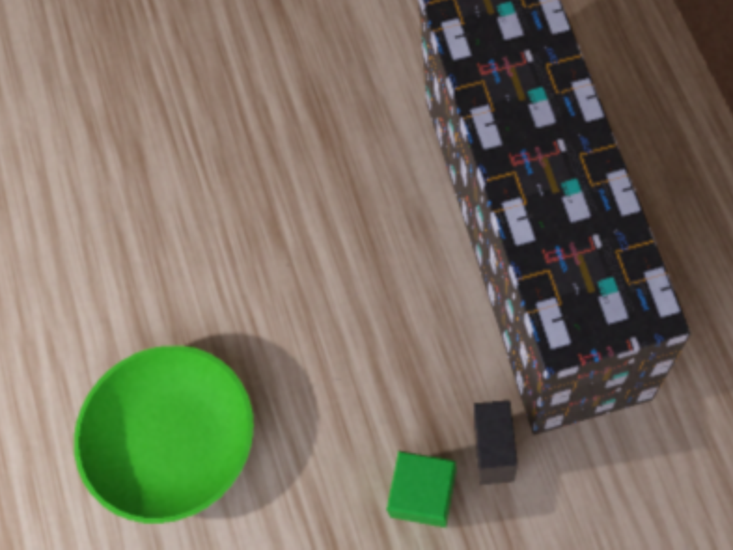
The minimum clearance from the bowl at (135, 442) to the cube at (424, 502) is 8.3 cm.
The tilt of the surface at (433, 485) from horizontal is 0°.
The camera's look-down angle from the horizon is 69°.
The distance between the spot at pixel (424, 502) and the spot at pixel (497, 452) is 4.9 cm.
